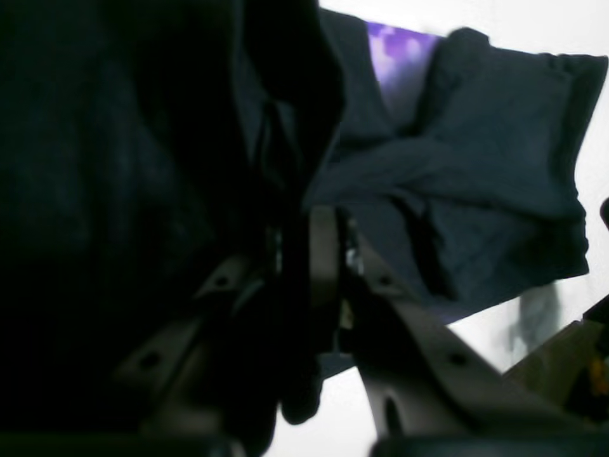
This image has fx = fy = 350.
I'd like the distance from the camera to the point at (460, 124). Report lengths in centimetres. around 21.9 centimetres
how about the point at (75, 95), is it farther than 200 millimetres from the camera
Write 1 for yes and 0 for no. 0
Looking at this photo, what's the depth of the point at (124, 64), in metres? around 0.117 metres
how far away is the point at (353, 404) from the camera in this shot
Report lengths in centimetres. around 19.1 centimetres
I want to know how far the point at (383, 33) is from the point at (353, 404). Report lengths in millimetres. around 207 millimetres
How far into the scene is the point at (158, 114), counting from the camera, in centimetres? around 12.3 centimetres
